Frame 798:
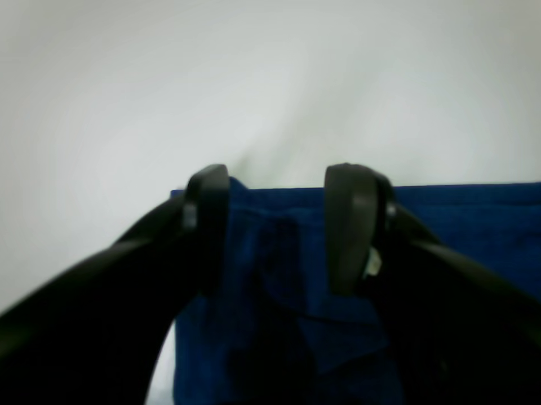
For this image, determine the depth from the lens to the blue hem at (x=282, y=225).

16.0 centimeters

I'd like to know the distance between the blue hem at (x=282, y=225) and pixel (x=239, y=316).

5.1 centimeters

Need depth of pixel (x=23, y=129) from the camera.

16.1 centimeters

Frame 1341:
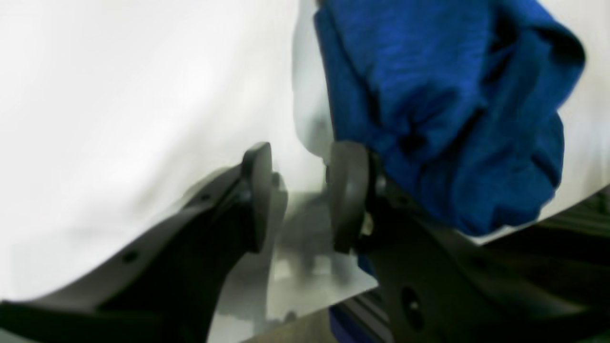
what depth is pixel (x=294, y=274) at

16.6 centimeters

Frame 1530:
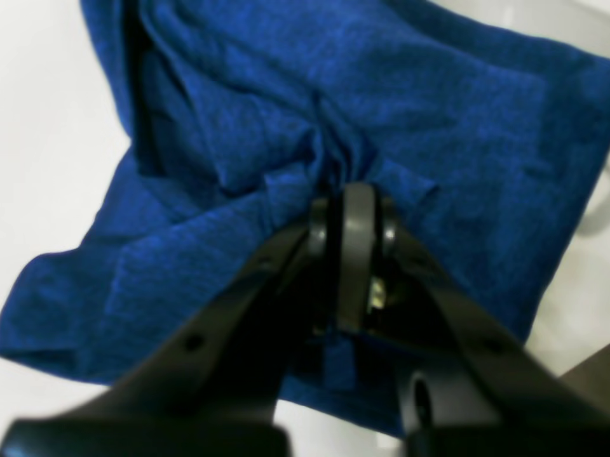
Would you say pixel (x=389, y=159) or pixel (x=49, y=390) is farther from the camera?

pixel (x=49, y=390)

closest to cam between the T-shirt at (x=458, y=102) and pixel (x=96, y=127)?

the T-shirt at (x=458, y=102)

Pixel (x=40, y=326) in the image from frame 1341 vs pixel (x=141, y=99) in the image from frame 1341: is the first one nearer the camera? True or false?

true

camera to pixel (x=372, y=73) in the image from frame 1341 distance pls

12.7 centimeters

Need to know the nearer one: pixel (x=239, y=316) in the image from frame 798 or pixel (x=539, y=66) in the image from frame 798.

pixel (x=239, y=316) in the image from frame 798

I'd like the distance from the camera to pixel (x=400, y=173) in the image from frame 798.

17.4 centimeters

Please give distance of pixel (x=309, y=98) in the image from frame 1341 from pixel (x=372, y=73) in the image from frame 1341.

4.4 centimeters

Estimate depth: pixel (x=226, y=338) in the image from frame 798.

15.2 centimeters

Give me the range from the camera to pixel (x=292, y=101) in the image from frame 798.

17.4 centimeters

